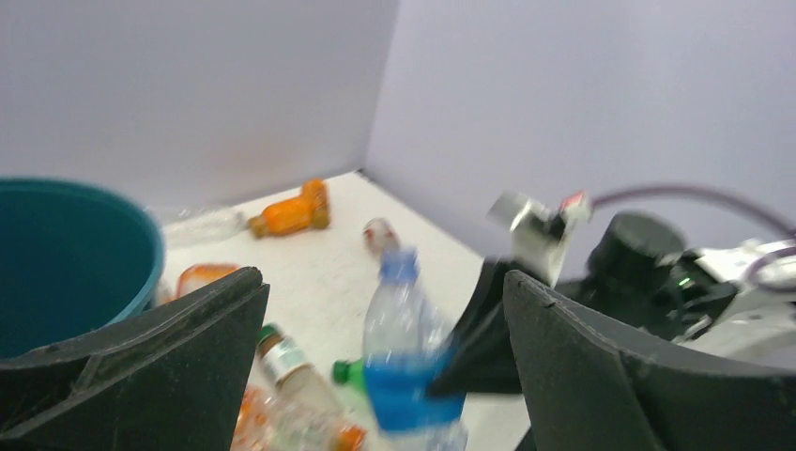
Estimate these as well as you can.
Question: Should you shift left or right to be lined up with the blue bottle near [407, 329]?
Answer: Right

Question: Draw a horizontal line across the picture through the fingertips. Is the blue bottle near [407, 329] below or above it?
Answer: Below

